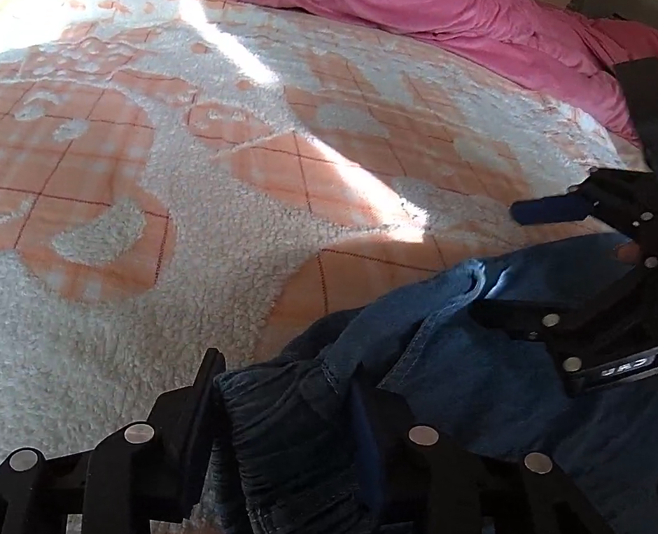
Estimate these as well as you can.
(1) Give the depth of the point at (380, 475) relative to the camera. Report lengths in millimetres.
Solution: About 70 millimetres.
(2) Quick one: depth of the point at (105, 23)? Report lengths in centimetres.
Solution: About 33.7 centimetres.
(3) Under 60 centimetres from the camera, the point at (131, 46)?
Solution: Yes.
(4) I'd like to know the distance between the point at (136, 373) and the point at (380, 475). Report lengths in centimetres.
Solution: About 10.5 centimetres.
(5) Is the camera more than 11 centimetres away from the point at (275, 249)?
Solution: Yes.
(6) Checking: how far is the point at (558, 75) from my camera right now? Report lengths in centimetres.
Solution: About 62.1 centimetres.
